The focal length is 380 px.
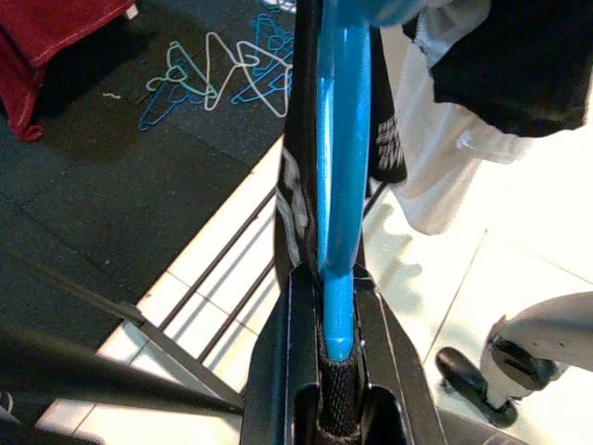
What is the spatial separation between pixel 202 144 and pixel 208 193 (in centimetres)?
18.0

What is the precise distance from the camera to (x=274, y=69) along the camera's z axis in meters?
1.25

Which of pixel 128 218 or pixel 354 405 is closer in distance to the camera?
pixel 354 405

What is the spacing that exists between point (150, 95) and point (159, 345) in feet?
2.71

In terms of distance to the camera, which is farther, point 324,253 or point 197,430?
point 197,430

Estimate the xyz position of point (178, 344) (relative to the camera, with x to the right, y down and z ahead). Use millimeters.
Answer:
(-278, 276, 853)

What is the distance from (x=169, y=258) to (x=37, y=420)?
42.4 cm

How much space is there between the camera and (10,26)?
0.95 metres

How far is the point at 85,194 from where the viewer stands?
3.481ft

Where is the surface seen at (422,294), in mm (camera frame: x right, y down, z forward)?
(289, 171, 898)

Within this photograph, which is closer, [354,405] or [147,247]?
[354,405]

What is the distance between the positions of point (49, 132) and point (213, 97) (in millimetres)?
527

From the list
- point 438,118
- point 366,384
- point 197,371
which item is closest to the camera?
point 366,384

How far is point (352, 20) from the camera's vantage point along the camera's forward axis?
0.06m

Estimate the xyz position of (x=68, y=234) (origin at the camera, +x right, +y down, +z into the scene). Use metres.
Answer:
(-0.623, 0.030, 1.003)

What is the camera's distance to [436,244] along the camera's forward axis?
3.153 feet

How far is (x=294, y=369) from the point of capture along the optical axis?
67 mm

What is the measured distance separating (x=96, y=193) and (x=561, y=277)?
1.24 metres

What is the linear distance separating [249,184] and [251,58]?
502 millimetres

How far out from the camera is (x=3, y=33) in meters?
0.96

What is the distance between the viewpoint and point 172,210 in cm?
102.4

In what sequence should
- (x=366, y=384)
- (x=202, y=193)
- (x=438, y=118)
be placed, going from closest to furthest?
(x=366, y=384)
(x=438, y=118)
(x=202, y=193)

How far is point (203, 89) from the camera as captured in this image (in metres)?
1.22
